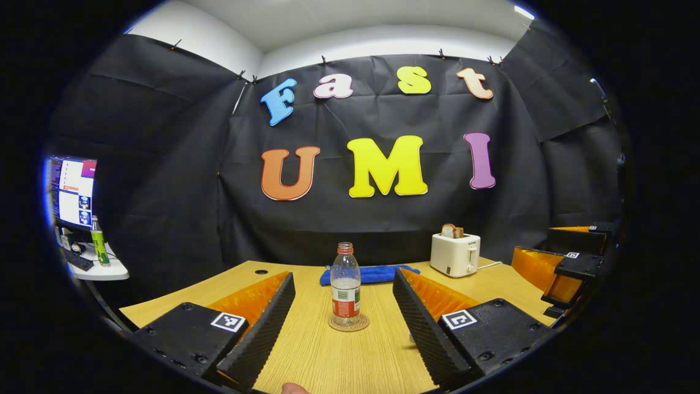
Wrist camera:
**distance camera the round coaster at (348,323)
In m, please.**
Approximately 0.315 metres

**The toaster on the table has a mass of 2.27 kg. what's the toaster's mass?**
2.27 kg

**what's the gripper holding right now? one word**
Nothing

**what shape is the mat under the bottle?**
The mat is round.

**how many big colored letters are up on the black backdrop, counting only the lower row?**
There are three letters in the lower row.

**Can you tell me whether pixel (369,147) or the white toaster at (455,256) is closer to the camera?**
The white toaster at (455,256)

